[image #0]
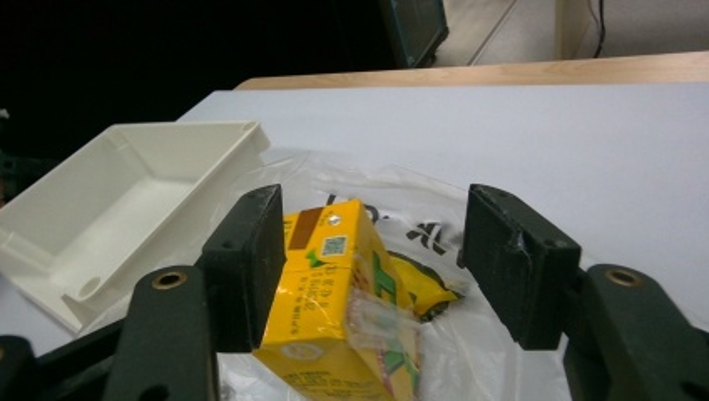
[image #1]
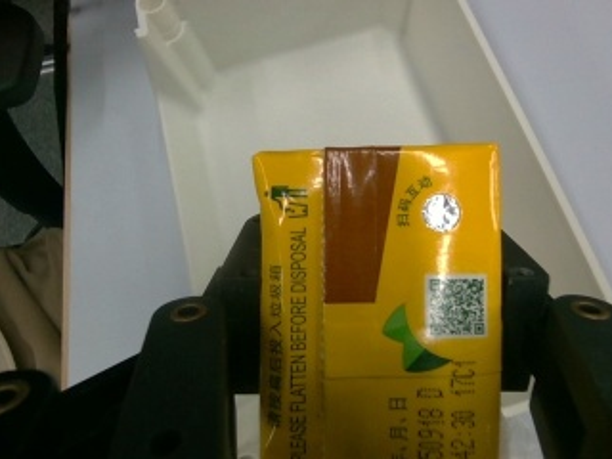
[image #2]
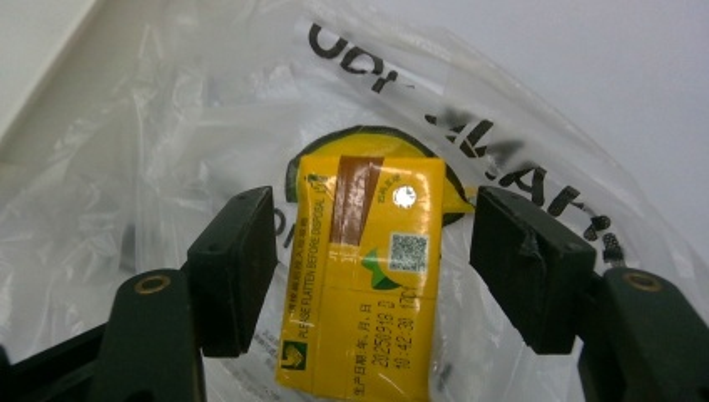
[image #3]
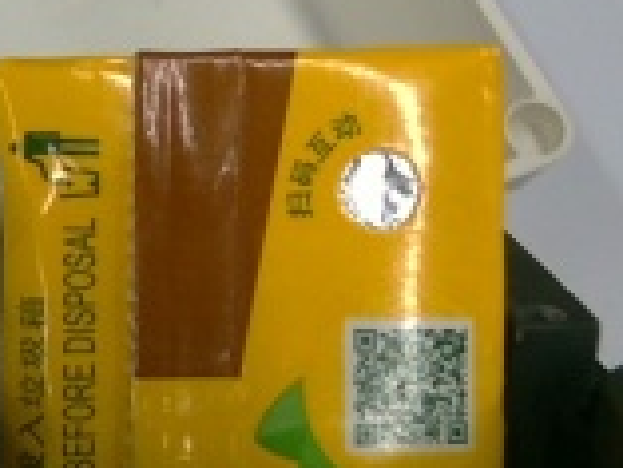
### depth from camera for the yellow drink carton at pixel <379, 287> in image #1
~7.5 centimeters

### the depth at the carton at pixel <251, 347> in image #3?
~7.6 centimeters

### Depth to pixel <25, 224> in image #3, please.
~7.5 centimeters

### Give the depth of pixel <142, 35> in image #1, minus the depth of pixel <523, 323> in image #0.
18.7 centimeters

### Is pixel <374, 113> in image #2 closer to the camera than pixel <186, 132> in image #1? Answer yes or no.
yes

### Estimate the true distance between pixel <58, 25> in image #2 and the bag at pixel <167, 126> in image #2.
~15.4 centimeters

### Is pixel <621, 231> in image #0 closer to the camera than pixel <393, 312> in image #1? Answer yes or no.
no

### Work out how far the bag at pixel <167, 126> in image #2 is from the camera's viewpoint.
~19.5 centimeters

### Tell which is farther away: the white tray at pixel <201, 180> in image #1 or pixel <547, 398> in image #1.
the white tray at pixel <201, 180> in image #1

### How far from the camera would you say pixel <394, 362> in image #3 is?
~7.8 centimeters

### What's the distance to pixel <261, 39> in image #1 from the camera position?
~31.6 centimeters

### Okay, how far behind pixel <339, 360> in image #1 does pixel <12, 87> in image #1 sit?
~22.7 centimeters

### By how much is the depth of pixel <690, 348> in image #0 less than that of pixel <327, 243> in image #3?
2.5 centimeters

